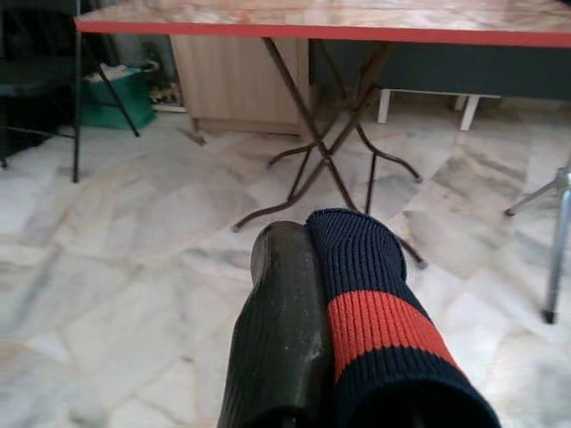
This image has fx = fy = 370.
Prompt: If you measured from the camera, would the point at (475, 381) or the point at (460, 176) be closer?
A) the point at (475, 381)
B) the point at (460, 176)
Response: A

Prompt: Say the depth of the point at (459, 176).
A) 117.0 inches
B) 56.6 inches
Response: B

Prompt: Depth-wise, which is further back, the point at (505, 323) or the point at (369, 293)?
A) the point at (369, 293)
B) the point at (505, 323)
Response: B

Prompt: Check which of the point at (186, 298) and the point at (130, 397) is farther from the camera.
A) the point at (130, 397)
B) the point at (186, 298)
Response: B

Prompt: Estimate, in the real 3D scene, the distance from the point at (369, 293) to the point at (130, 397).
A) 36.5 inches
B) 19.6 inches
C) 68.0 inches
D) 10.5 inches
Response: A

